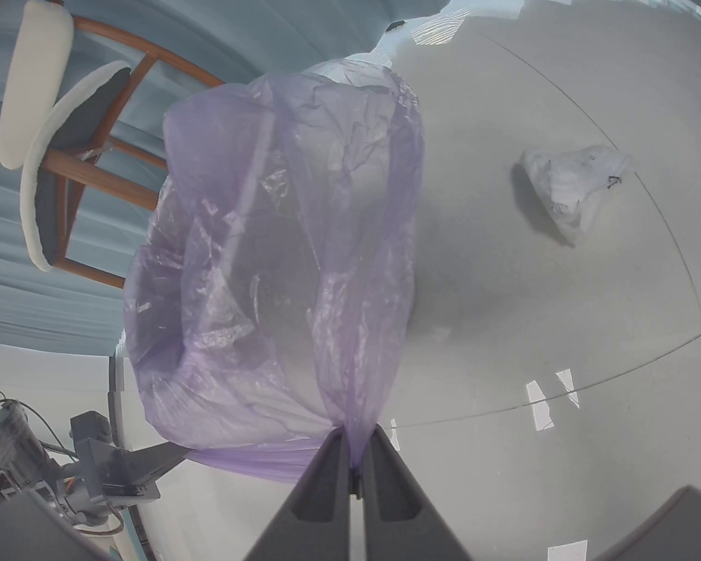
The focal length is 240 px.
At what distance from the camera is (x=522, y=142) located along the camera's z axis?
0.806 ft

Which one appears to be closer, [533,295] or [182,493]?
[533,295]

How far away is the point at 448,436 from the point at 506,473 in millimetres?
78

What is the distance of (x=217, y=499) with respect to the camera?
0.441m

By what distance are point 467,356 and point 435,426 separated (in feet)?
0.291

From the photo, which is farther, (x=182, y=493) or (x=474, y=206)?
(x=182, y=493)

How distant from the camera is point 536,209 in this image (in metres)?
0.223

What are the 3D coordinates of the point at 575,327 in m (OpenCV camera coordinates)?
(0.223, 0.041, 0.175)

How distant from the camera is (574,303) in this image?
181 mm

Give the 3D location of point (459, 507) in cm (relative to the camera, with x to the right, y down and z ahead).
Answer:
(12.3, 25.6, 18.2)

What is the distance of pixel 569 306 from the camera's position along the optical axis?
0.601 feet

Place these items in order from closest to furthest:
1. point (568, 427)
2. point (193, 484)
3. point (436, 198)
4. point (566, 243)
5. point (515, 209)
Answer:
1. point (568, 427)
2. point (566, 243)
3. point (515, 209)
4. point (436, 198)
5. point (193, 484)

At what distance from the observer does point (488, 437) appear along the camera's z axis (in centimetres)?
19.4

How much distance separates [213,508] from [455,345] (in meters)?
0.809

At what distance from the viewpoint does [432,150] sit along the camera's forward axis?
1.046 feet

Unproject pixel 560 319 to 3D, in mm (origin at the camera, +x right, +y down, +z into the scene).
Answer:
(210, 33, 186)

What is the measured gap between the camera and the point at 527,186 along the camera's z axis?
234mm

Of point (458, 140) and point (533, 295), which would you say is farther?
point (458, 140)

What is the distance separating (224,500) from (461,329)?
2.325 ft

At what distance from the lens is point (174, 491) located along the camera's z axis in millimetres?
641

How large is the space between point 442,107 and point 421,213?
205 mm

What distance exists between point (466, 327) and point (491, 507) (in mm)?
210

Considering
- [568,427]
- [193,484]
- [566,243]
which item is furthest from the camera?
[193,484]
